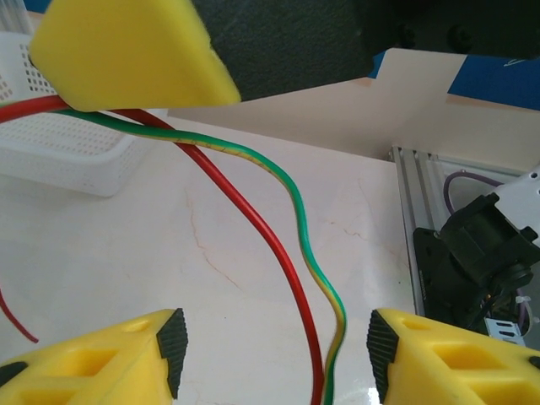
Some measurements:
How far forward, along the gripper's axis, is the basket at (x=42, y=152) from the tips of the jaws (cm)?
29.0 cm
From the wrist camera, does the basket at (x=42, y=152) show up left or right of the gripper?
left
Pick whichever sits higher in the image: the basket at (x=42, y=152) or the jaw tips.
the basket at (x=42, y=152)
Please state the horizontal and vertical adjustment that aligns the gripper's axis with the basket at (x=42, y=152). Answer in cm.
left by 26.3 cm; down by 3.9 cm
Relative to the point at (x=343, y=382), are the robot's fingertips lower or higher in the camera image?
higher
